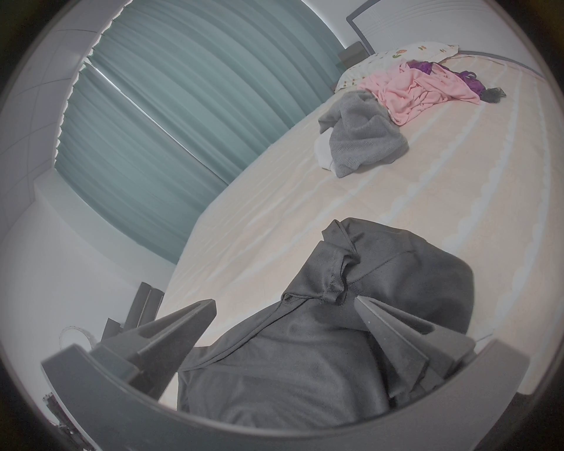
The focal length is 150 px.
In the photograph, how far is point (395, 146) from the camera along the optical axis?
173mm

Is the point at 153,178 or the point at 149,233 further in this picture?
the point at 149,233

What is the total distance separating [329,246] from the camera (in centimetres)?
16.9

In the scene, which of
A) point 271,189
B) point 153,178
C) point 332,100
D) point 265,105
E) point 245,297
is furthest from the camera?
point 153,178

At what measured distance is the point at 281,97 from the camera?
1031mm

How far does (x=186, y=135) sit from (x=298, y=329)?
1.561 metres

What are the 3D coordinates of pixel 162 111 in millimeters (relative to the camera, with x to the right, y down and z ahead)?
(-1029, -991, 898)

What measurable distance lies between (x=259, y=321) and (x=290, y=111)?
1.445 meters

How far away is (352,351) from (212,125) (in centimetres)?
152.1

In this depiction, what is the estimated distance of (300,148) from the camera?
1.681ft

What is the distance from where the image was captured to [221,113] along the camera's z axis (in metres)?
1.041

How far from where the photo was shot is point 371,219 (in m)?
0.172

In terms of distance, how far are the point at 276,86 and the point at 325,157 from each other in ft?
3.978

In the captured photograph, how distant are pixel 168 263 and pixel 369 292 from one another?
2.627 m

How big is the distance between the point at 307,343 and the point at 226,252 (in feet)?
1.055

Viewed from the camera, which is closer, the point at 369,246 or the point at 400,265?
the point at 400,265

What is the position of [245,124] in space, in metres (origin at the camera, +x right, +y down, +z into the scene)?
(-0.308, -0.858, 1.131)

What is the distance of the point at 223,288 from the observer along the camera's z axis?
30.1cm

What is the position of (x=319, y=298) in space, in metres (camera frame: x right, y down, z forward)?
(0.039, 0.074, 0.145)

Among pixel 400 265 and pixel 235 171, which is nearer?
pixel 400 265

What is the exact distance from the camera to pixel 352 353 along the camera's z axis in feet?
0.326

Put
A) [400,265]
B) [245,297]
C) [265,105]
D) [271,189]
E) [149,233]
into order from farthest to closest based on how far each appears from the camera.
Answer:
1. [149,233]
2. [265,105]
3. [271,189]
4. [245,297]
5. [400,265]

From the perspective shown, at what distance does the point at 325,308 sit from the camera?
0.451 ft
